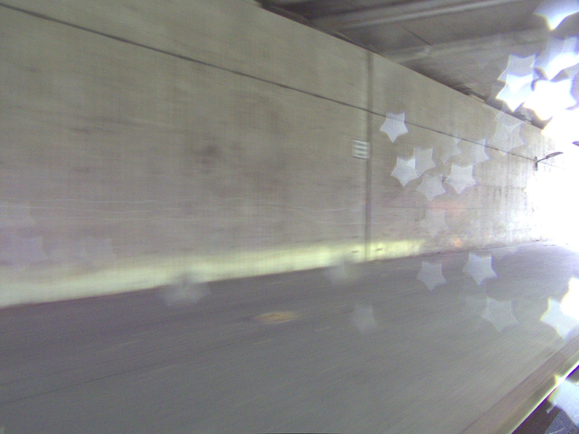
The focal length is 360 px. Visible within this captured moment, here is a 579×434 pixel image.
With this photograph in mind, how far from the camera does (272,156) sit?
7195mm

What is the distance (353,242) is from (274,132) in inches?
131

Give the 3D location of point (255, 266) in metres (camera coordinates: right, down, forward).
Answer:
(-0.66, 0.92, 7.02)

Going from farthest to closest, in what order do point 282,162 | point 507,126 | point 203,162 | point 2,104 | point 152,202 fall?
point 507,126 → point 282,162 → point 203,162 → point 152,202 → point 2,104

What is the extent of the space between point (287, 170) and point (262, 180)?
0.66 m

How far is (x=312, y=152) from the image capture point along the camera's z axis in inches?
310

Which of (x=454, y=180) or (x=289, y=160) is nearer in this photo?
(x=289, y=160)

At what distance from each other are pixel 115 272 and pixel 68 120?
7.08 ft

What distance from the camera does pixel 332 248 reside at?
27.3 ft

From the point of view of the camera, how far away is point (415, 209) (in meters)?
10.5

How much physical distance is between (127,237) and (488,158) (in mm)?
13161

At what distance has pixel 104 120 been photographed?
209 inches

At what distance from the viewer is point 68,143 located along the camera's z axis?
5.04 metres

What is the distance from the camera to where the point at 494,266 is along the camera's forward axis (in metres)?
8.70

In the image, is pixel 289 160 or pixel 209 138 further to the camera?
pixel 289 160

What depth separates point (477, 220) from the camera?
43.0ft

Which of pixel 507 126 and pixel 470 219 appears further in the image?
pixel 507 126

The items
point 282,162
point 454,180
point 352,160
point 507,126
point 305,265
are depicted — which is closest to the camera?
point 282,162

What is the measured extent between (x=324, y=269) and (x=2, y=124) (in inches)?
229

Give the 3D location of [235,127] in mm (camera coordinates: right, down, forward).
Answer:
(-1003, -1591, 6656)

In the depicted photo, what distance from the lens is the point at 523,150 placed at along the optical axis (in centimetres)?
1591

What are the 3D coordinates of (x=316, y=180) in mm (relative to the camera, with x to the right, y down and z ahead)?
(587, -776, 7953)

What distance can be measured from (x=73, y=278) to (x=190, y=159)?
7.97ft
